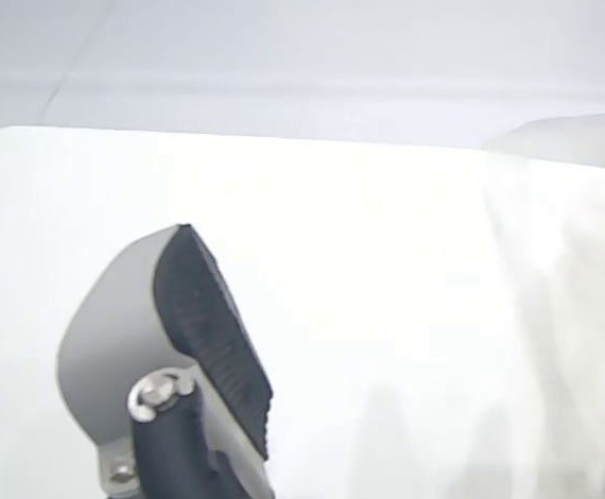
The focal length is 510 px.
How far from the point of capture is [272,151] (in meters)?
0.345

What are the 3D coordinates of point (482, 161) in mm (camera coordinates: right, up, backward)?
(118, 59, -324)

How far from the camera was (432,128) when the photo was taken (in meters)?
1.320

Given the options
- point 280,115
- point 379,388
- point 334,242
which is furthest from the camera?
point 280,115

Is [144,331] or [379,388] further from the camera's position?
[379,388]

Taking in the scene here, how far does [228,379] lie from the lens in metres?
0.103

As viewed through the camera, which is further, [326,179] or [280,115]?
[280,115]

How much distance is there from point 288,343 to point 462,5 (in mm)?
1813

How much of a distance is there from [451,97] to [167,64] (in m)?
0.801

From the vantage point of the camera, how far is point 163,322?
9.2 centimetres

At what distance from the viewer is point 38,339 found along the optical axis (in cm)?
27.9

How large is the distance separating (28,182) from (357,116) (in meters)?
1.110

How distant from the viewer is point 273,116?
1.376m

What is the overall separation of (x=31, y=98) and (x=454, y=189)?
4.661 feet

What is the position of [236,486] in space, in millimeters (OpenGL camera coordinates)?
(-10, -35, -80)

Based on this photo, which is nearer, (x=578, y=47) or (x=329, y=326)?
(x=329, y=326)

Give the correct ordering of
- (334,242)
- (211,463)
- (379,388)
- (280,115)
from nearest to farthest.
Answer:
(211,463) < (379,388) < (334,242) < (280,115)

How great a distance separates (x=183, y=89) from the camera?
146.1 cm

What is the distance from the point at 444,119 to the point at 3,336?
1243mm

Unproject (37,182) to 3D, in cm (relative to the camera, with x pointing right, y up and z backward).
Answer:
(-15.1, 4.0, -34.4)

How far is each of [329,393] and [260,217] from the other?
0.116 m

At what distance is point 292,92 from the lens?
1.439 metres

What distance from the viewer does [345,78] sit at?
147.6 centimetres
